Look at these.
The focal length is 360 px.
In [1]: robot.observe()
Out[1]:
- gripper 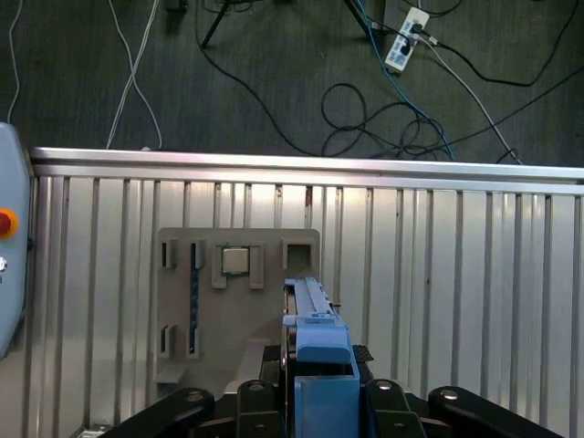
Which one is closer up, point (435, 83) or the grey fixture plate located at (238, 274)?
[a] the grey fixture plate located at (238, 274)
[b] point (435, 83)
a
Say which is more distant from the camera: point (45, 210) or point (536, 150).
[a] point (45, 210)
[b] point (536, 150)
b
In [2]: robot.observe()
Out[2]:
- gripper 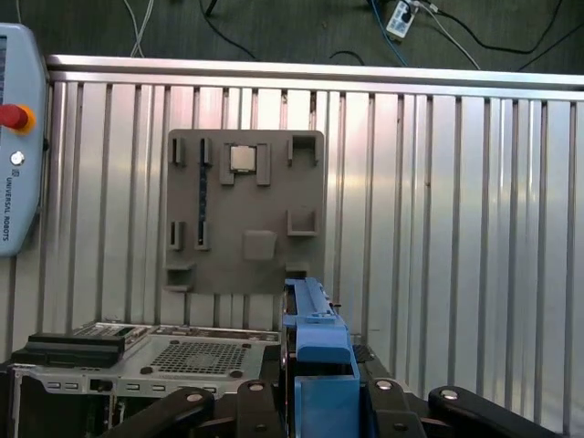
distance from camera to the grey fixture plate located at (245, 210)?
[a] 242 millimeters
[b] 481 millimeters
b
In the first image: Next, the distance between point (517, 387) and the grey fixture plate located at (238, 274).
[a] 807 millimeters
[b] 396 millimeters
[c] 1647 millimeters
b
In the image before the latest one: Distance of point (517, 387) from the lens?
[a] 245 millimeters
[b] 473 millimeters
b
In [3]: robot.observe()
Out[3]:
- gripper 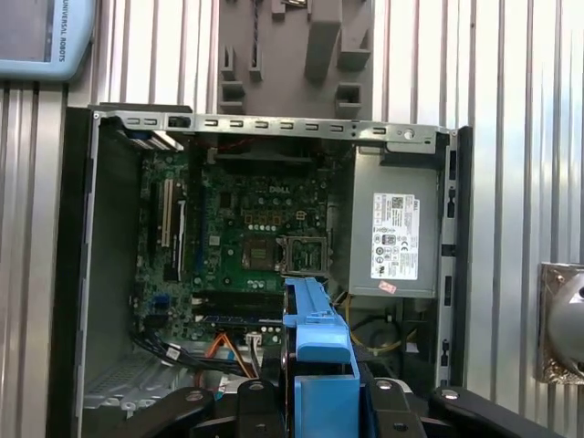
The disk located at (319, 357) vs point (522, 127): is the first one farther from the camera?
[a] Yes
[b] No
b
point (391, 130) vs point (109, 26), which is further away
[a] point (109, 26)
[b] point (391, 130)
a
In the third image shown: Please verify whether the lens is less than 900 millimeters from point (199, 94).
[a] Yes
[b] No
a
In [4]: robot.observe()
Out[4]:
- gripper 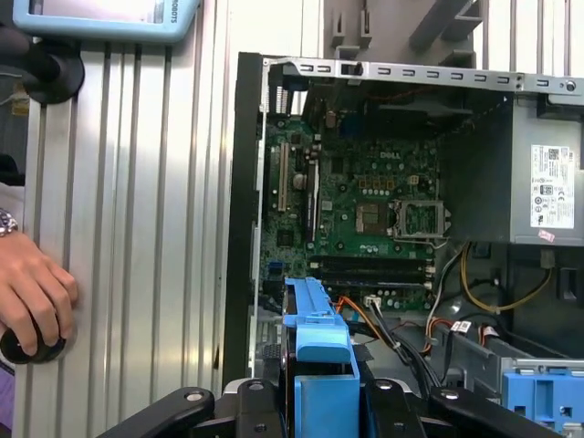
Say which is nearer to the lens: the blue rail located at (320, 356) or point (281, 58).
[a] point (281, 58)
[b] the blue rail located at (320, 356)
b
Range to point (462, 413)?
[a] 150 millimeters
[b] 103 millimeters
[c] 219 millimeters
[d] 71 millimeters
b
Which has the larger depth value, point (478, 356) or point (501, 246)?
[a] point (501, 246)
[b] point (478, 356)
a
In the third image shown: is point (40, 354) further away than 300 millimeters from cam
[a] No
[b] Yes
b
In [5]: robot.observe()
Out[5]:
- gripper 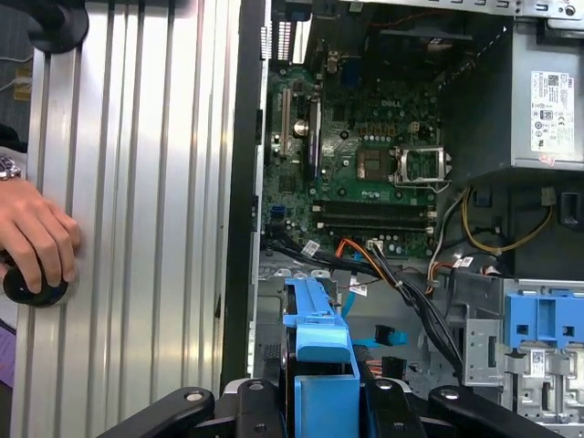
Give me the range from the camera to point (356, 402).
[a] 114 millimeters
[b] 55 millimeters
a
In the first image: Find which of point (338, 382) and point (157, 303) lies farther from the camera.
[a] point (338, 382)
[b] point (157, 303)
b
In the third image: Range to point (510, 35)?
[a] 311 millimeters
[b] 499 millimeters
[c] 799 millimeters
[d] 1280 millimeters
b
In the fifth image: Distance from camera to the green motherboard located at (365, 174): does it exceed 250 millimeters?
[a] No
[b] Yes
b
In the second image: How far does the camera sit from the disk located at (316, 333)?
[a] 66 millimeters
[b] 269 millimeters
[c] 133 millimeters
c
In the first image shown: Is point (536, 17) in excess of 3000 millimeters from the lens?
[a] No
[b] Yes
a
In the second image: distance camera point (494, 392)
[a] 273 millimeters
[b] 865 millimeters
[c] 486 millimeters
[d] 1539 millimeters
c
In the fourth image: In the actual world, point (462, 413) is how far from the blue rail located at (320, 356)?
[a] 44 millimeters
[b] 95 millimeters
a
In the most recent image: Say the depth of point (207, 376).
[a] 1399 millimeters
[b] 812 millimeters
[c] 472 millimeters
c
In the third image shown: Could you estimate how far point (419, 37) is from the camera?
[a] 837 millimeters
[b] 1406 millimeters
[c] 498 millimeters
c
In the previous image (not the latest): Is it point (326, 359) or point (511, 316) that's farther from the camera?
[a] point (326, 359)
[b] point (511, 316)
b
